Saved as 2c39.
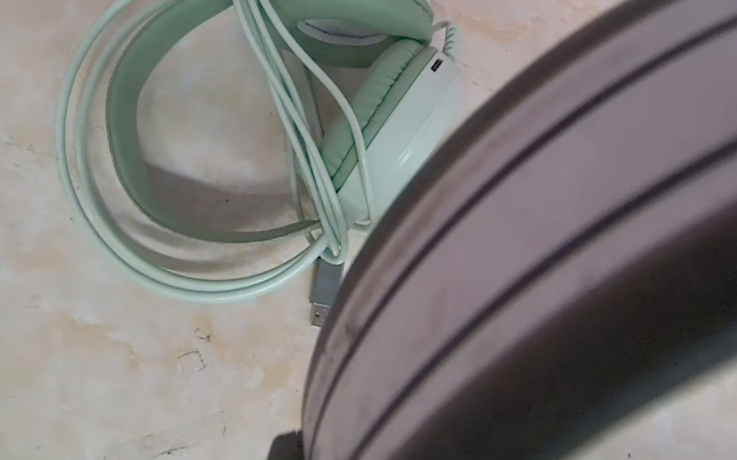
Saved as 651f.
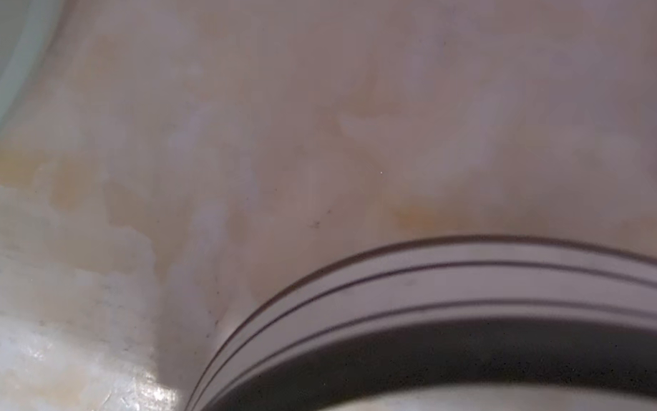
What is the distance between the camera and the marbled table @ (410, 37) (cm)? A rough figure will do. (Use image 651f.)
Estimated at 11 cm.

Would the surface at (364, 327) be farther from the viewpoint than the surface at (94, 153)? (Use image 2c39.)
nope

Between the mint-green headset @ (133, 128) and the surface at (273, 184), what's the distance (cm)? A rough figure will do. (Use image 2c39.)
I get 9 cm.

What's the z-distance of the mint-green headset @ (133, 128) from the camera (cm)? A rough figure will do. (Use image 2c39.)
It's roughly 31 cm from the lens.

